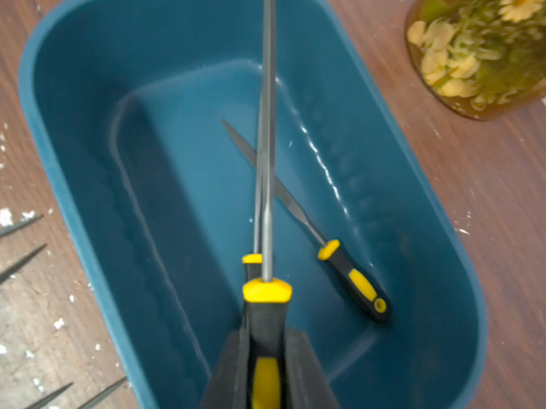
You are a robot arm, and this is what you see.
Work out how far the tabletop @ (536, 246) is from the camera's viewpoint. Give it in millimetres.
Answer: Its depth is about 280 millimetres.
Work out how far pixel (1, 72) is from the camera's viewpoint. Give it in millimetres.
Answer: Its depth is about 160 millimetres.
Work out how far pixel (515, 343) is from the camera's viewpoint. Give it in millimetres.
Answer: Its depth is about 244 millimetres.
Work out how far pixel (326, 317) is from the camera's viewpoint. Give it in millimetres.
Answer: Its depth is about 187 millimetres.
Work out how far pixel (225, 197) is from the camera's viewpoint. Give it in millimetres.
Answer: Its depth is about 186 millimetres.
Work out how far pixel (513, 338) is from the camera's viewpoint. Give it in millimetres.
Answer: Its depth is about 245 millimetres.
